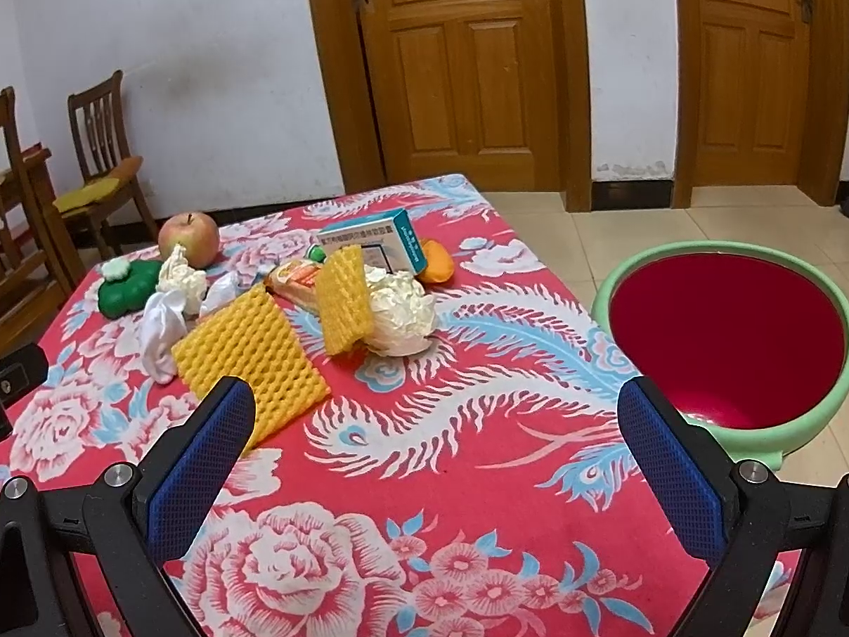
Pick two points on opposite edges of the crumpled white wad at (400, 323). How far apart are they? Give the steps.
True span ≈ 5.9 cm
Opposite edges: (400, 356), (401, 271)
Span in the image = √((401 - 400)² + (356 - 271)²) = 85 px
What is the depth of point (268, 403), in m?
0.24
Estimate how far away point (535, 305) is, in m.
0.31
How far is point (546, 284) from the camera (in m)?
0.34
